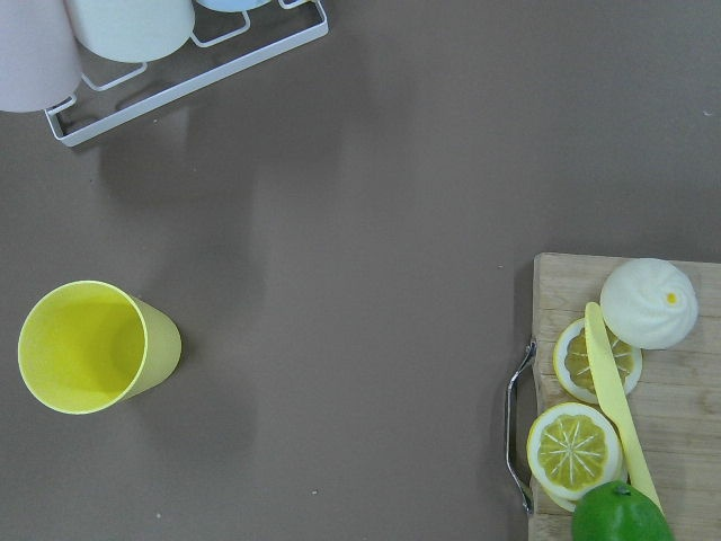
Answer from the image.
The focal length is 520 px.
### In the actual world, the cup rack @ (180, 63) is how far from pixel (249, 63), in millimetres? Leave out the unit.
55

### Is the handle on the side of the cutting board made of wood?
No, it looks like shiny metal

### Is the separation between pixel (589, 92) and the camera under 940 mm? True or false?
True.

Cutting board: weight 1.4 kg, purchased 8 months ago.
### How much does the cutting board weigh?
1.4 kg

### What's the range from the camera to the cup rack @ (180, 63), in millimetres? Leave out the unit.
414

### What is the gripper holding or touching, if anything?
Nothing; no gripper is visible

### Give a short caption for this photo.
Tabletop with cups and a cutting board

